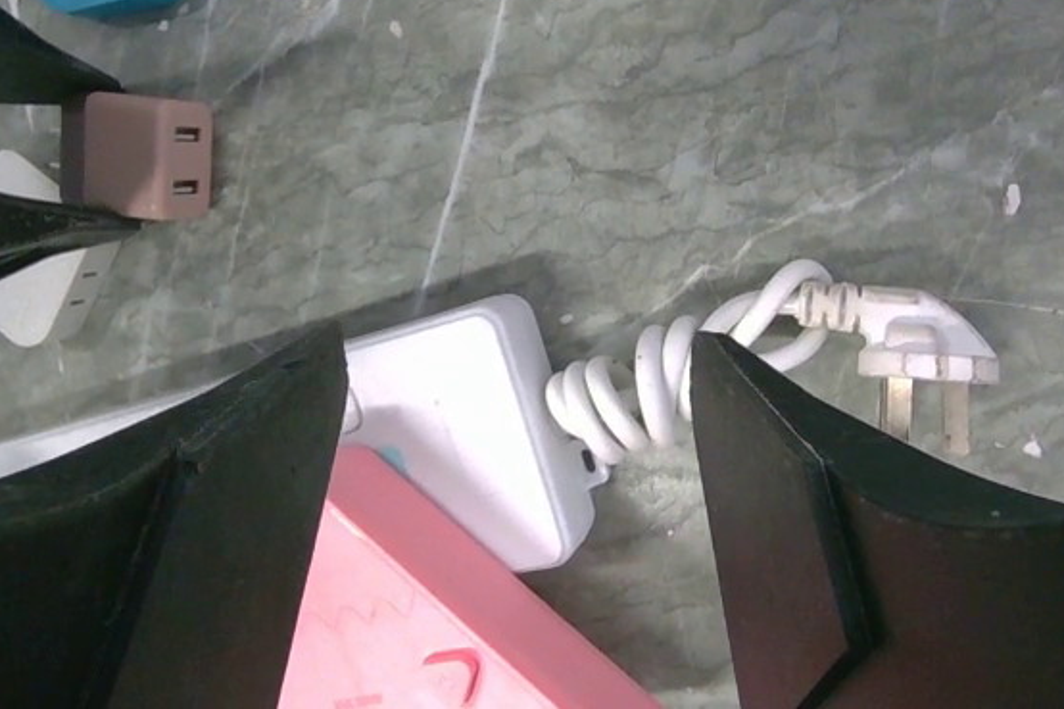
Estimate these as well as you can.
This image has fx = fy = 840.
From the image, the width of the brown USB adapter is estimated at 5 centimeters.
The nearer to the camera, of the brown USB adapter and the pink block at pixel [425, 631], is the pink block.
